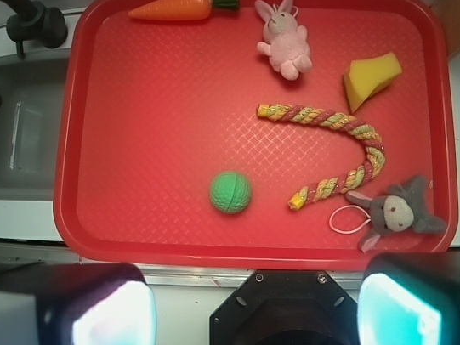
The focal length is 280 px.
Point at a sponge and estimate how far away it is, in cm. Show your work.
Location: (368, 76)
Endpoints: (346, 92), (394, 54)
Apparent span = √((394 − 346)² + (92 − 54)²) = 61 px
Physical span ≈ 6.1 cm
Depth = focal length × physical span ÷ apparent span = 280 × 6.1 ÷ 61 = 28.0 cm
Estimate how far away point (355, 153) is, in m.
0.29
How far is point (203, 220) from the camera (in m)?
0.29
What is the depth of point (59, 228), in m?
0.28
